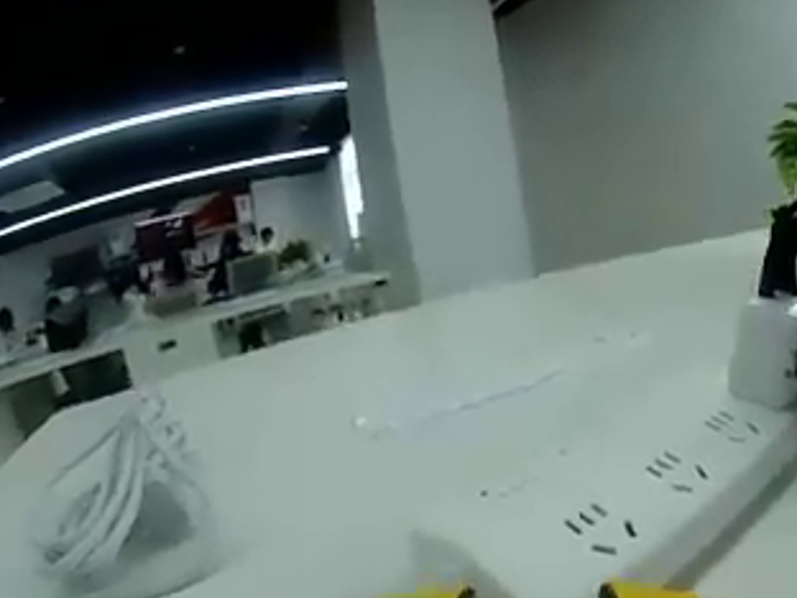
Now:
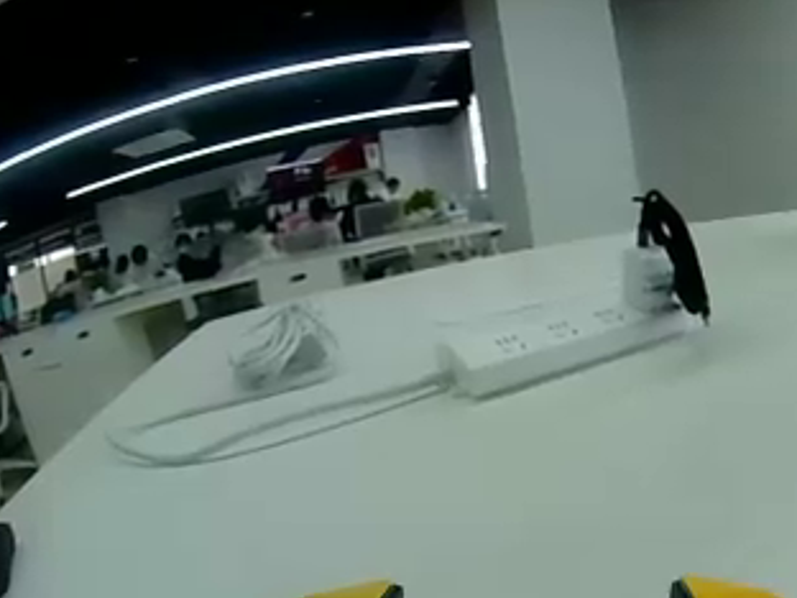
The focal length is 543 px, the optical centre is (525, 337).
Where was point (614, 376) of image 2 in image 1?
[785, 552]
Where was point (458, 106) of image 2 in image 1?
[329, 152]
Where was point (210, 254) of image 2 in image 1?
[77, 320]
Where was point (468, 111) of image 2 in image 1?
[340, 157]
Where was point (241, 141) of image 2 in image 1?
[114, 195]
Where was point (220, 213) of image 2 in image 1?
[92, 273]
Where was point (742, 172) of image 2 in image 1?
[638, 204]
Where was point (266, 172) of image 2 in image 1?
[137, 227]
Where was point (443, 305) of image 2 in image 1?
[355, 394]
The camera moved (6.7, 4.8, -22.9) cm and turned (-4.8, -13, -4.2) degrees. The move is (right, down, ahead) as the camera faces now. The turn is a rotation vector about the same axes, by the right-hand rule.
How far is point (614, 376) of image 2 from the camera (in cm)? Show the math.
In image 1: (785, 552)
Lens distortion: too large to triangulate
Depth ≈ 38.7 cm
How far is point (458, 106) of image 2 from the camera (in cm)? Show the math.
In image 1: (329, 152)
Lens distortion: too large to triangulate
Depth ≈ 528.1 cm
